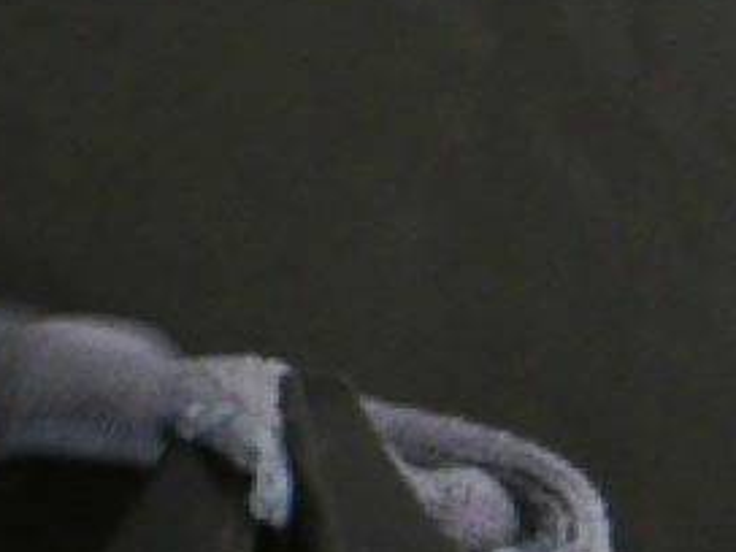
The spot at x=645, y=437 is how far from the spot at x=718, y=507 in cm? 4.7 centimeters.
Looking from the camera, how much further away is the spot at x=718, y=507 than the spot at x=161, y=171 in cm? 15.1 centimeters.
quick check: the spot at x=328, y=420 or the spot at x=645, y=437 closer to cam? The spot at x=328, y=420.
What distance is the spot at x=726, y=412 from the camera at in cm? 64.4 centimeters.
